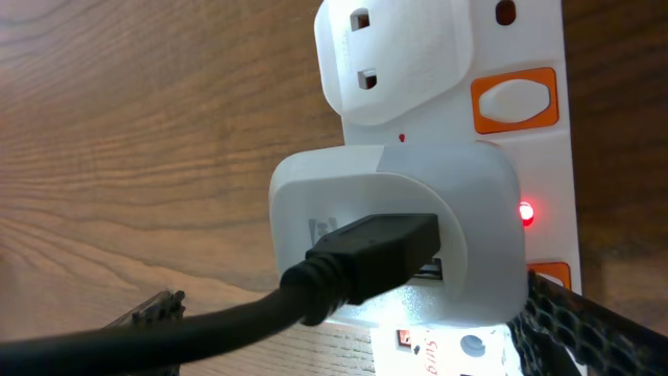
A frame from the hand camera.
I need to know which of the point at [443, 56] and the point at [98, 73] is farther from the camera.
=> The point at [98, 73]
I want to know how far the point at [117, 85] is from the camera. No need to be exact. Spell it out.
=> Two hundred nineteen millimetres
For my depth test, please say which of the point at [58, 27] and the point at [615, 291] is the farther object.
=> The point at [58, 27]
